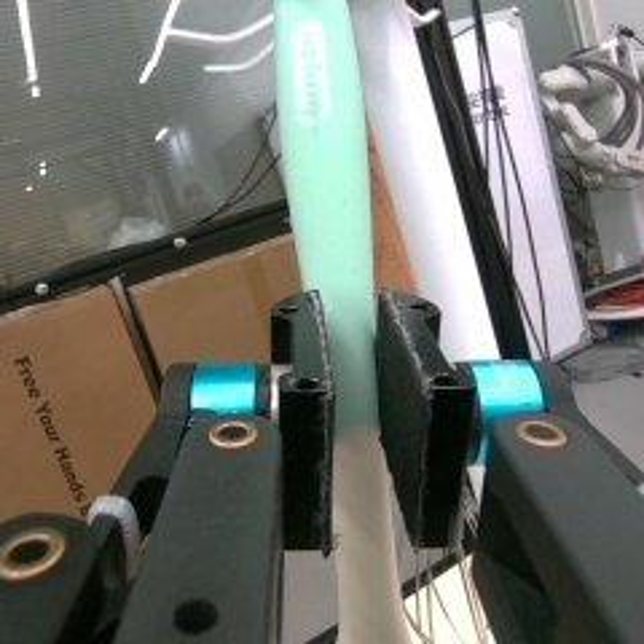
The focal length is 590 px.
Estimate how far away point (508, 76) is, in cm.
206.4
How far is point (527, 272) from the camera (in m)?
2.167
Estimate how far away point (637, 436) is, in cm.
178.8
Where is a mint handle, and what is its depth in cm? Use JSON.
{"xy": [320, 162], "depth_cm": 11.9}
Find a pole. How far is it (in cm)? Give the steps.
Pixel: (411, 175)
Opposite edges: (390, 188), (450, 172)
Size in the image = √((450 - 390)² + (188 - 172)²) = 62 px
Physical size ≈ 1.8 cm
Distance = focal length × physical size / size in the image = 590 × 1.8 / 62 = 17.1 cm
